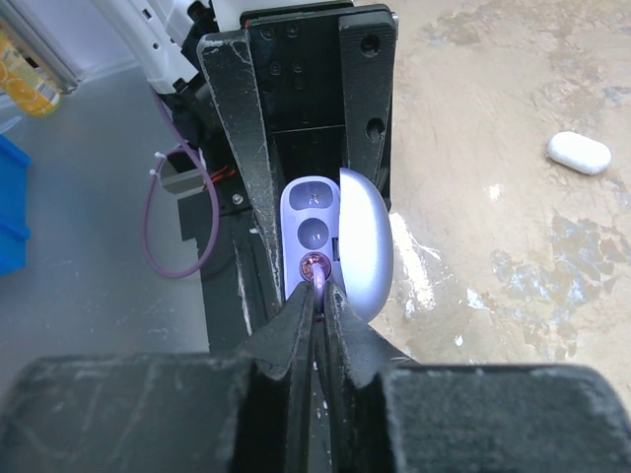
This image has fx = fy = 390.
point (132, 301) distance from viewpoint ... 46.7 centimetres
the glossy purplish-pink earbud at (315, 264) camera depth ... 16.4 centimetres
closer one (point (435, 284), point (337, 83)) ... point (337, 83)
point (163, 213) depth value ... 51.7 centimetres
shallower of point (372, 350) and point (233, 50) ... point (372, 350)
